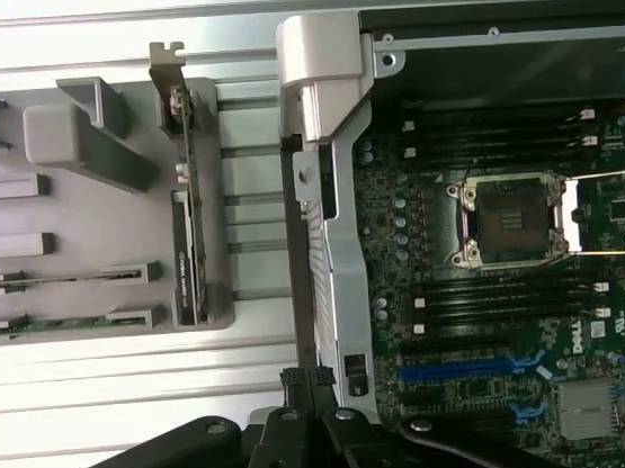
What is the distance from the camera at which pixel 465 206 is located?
0.360 m

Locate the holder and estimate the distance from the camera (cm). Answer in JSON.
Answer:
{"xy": [106, 231], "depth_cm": 35.2}

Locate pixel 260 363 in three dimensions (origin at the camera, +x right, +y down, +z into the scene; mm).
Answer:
(-43, 109, 367)

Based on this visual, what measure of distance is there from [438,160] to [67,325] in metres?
0.322

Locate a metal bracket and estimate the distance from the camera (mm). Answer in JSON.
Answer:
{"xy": [169, 72], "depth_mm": 257}

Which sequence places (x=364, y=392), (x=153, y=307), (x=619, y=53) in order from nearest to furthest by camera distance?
(x=364, y=392), (x=619, y=53), (x=153, y=307)

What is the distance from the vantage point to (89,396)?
0.358m

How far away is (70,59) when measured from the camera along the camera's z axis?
36.0 centimetres

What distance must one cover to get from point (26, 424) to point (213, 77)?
0.331 meters

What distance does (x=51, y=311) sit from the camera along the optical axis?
1.146ft

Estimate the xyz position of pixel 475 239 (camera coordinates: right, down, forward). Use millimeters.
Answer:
(131, 4, 361)

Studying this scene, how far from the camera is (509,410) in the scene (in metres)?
0.362

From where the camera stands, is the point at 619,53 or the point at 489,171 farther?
the point at 489,171

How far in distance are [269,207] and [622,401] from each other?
33.4 cm

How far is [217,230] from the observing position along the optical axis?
362 mm

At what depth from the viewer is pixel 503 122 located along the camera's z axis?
0.363 metres

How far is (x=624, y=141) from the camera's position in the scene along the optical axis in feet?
1.222

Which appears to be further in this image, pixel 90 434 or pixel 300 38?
pixel 90 434

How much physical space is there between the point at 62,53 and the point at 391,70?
0.968 feet
